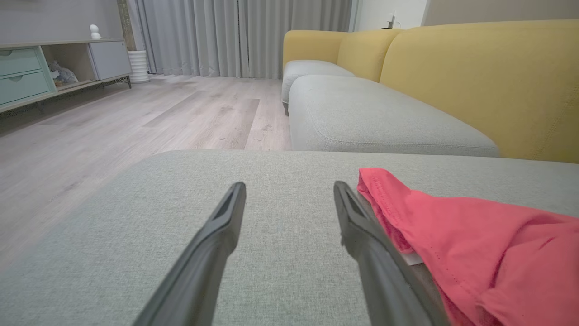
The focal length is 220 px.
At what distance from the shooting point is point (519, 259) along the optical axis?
0.15 m

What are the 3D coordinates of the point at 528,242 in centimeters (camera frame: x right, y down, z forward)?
(18.8, 5.5, 16.3)

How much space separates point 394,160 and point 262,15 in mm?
3495

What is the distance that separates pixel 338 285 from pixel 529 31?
94.2 cm

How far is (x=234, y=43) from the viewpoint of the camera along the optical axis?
3201 mm

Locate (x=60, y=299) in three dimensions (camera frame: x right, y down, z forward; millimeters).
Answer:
(-186, 104, 167)

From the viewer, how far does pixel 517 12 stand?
34.44 inches

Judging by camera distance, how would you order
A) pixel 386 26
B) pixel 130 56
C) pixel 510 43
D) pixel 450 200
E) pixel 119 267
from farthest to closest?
pixel 130 56, pixel 386 26, pixel 510 43, pixel 450 200, pixel 119 267

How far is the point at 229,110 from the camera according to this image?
1892 millimetres

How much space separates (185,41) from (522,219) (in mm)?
3937

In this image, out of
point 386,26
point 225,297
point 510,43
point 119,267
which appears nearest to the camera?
point 225,297

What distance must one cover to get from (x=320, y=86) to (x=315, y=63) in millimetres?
1337

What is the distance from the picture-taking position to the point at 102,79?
1986mm

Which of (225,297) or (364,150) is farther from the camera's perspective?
(364,150)

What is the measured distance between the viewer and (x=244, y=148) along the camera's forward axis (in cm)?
126.9

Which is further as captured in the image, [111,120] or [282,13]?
[282,13]

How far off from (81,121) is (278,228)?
2.02 meters

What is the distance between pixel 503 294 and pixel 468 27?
111.4 cm

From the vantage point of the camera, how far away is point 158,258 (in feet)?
0.65

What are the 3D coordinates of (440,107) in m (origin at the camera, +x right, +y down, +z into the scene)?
(0.647, -0.279, 0.929)

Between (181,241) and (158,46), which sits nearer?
(181,241)

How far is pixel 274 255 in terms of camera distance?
205mm

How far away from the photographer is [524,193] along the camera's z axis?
1.007 feet
